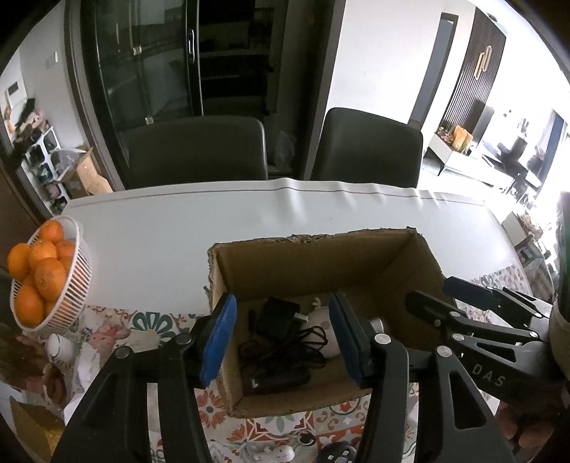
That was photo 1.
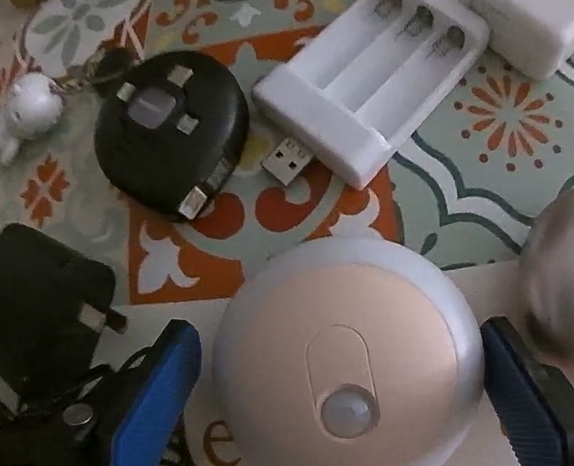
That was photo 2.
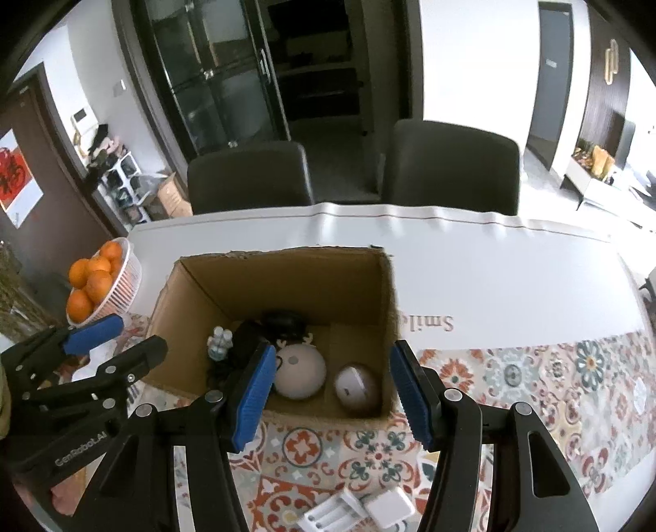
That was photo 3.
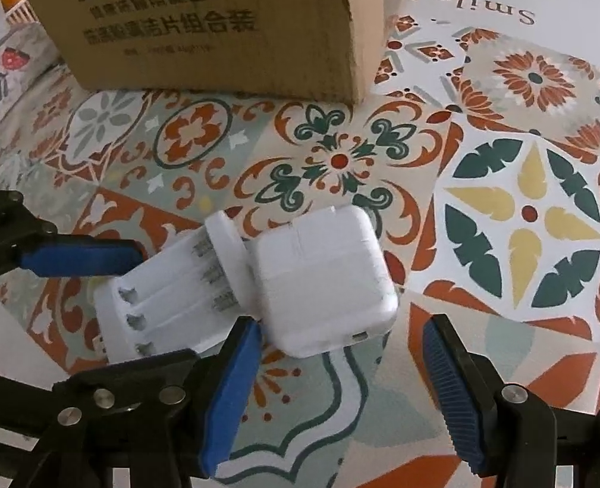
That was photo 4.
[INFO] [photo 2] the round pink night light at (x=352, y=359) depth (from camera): 9.3 cm
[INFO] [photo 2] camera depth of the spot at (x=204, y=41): 16.5 cm
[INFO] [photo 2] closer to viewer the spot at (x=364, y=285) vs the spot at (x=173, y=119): the spot at (x=364, y=285)
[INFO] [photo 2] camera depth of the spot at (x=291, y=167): 14.0 cm
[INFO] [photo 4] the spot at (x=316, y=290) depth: 11.5 cm
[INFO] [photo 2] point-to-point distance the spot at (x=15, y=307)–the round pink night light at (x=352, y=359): 10.7 cm
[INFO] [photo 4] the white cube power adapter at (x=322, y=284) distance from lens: 11.5 cm
